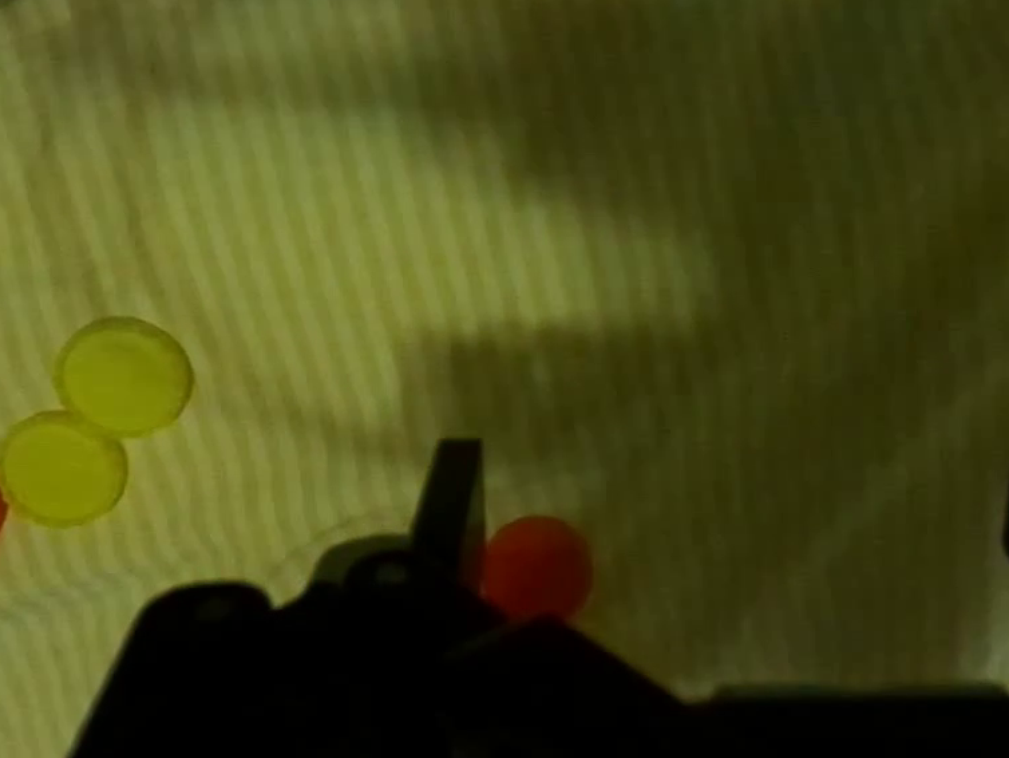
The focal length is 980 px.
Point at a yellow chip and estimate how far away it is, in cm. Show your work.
Location: (60, 466)
Edges: (6, 439), (114, 506)
Apparent size = sqrt((114 - 6)**2 + (506 - 439)**2) = 127 px
Real size ~ 3.2 cm
Depth = focal length * real size / apparent size = 980 * 3.2 / 127 = 24.7 cm
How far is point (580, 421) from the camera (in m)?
0.261
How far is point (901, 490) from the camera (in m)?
0.259
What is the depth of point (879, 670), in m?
0.270
